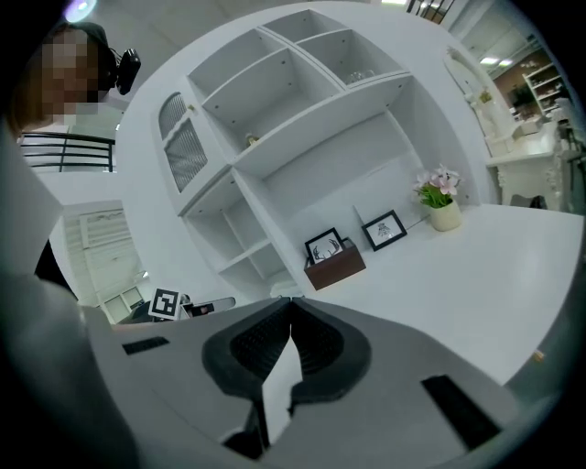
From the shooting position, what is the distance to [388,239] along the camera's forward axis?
48.2 cm

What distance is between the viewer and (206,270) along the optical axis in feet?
2.451

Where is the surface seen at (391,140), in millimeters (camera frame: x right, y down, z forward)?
(437, -409, 475)

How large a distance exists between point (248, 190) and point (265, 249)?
0.347 m

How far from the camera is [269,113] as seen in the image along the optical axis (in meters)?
0.532

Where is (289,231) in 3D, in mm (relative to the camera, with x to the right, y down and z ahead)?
(-16, -3, 579)

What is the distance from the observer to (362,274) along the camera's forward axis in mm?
421

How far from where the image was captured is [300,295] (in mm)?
455

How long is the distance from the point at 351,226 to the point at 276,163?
1.355ft

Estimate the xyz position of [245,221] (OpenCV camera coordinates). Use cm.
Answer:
(-23.4, -5.3, 65.6)

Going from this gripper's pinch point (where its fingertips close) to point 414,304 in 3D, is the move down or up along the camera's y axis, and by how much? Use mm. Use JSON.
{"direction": "down", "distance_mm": 96}

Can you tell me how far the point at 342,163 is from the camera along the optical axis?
0.541m

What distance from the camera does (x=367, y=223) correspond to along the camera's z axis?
1.803ft

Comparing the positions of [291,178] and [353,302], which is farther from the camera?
[291,178]

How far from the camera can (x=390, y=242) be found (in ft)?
1.566

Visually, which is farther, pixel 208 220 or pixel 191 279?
pixel 191 279

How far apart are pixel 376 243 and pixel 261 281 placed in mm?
562

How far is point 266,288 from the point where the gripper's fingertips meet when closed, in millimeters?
636

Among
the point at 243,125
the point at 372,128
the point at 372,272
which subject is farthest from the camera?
the point at 243,125

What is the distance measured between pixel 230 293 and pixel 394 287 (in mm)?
538

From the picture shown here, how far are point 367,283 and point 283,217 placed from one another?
418mm

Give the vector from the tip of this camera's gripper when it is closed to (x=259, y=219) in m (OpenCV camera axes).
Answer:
(-0.091, -0.090, 0.286)

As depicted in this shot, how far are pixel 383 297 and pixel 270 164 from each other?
0.571m

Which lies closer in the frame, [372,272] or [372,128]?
[372,272]

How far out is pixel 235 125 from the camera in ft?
1.785

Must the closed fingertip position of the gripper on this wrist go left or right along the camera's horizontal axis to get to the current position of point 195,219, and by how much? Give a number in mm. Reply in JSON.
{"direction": "left", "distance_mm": 381}

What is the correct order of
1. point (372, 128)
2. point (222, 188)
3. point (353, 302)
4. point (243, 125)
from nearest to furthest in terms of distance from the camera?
point (353, 302)
point (222, 188)
point (372, 128)
point (243, 125)
